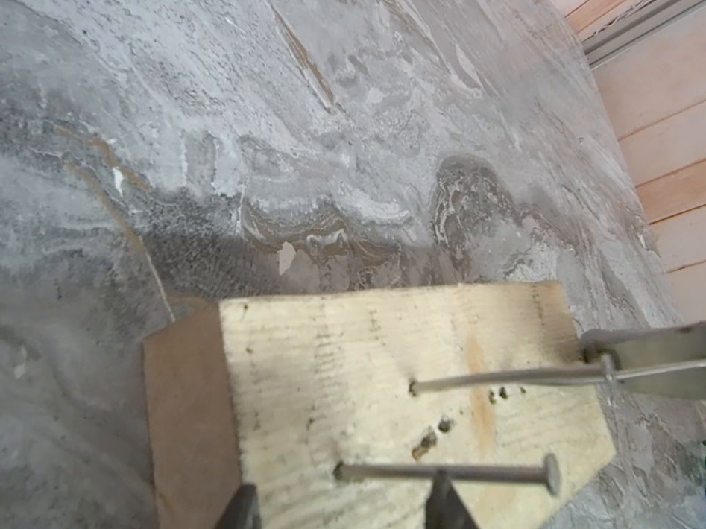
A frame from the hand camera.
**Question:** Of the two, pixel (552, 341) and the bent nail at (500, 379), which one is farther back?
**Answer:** pixel (552, 341)

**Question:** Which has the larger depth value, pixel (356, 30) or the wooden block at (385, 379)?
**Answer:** pixel (356, 30)

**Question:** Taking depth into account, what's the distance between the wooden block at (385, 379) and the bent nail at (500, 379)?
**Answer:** 4.8cm

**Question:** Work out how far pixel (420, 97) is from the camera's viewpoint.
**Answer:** 28.8cm

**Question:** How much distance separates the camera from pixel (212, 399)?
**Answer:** 11.1cm

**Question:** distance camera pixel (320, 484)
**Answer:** 11.5cm

